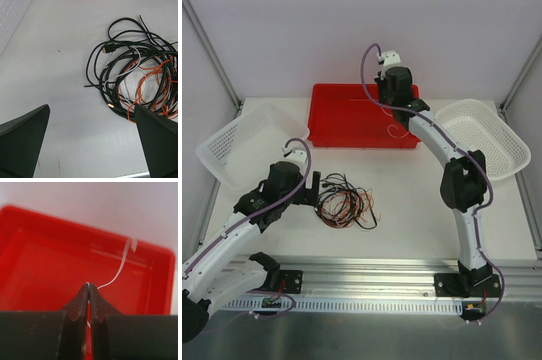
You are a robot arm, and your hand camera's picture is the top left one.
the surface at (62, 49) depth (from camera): 29.5 centimeters
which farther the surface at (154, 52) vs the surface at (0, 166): the surface at (154, 52)
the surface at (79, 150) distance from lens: 29.3 centimeters
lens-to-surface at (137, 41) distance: 28.3 centimeters
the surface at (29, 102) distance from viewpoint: 29.9 centimeters
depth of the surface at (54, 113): 29.5 centimeters
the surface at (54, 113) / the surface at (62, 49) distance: 13.1 centimeters
